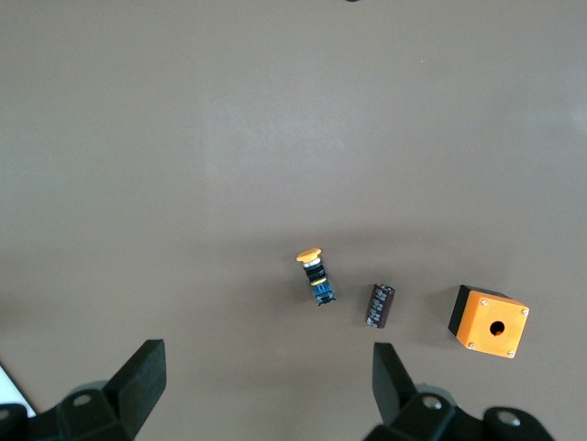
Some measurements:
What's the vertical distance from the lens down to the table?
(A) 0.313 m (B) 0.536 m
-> (B)
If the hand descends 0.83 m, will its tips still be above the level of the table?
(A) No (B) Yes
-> (A)
